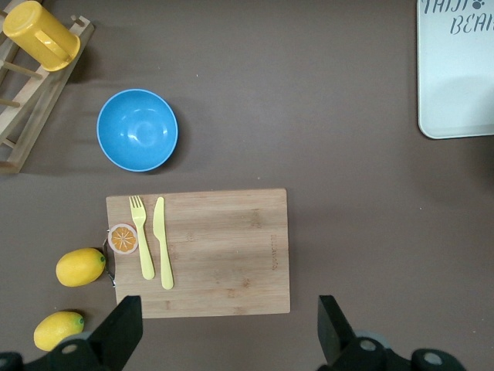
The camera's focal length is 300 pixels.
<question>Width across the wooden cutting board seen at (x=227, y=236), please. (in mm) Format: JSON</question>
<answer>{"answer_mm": 322}</answer>
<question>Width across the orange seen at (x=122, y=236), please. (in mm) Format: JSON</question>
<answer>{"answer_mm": 53}</answer>
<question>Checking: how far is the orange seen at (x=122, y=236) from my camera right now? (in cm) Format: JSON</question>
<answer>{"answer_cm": 54.8}</answer>
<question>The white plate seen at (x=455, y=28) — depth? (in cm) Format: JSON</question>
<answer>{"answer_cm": 52.4}</answer>
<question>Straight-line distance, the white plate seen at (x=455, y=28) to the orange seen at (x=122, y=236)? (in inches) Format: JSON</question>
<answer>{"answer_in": 27.7}</answer>
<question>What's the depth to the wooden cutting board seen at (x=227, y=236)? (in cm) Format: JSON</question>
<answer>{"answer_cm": 55.0}</answer>
